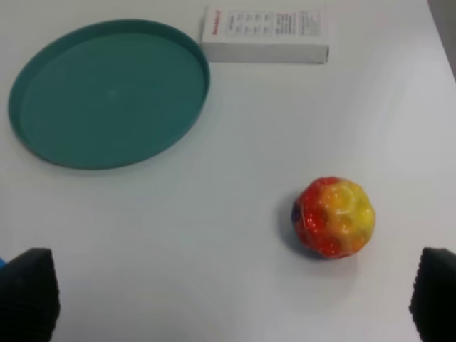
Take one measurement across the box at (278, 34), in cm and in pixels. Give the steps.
True size: about 14.9 cm
Endpoints: (203, 34), (328, 34)
Apparent size = 328 - 203 = 125 px
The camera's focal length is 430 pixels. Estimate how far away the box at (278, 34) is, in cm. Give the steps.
Depth = focal length * true size / apparent size = 430 * 14.9 / 125 = 51.3 cm
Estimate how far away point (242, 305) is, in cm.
36.4
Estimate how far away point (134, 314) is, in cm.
36.3
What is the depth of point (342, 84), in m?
0.509
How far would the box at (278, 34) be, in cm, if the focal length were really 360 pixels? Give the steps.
Depth = focal length * true size / apparent size = 360 * 14.9 / 125 = 42.9 cm
